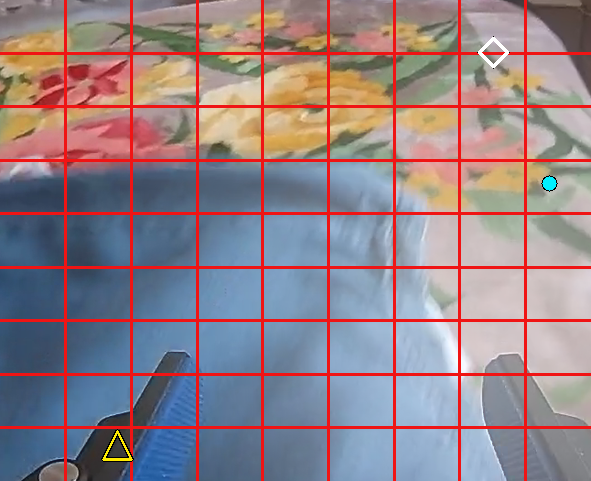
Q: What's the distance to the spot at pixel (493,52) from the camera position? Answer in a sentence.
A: The depth of the spot at pixel (493,52) is 93.6 cm.
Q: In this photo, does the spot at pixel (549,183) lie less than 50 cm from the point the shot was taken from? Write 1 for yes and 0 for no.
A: 0
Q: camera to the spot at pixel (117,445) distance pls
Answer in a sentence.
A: From the lens, the spot at pixel (117,445) is about 8.5 cm away.
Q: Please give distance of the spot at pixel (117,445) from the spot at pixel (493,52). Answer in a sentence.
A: The 3D distance between the spot at pixel (117,445) and the spot at pixel (493,52) comes to 100.1 cm.
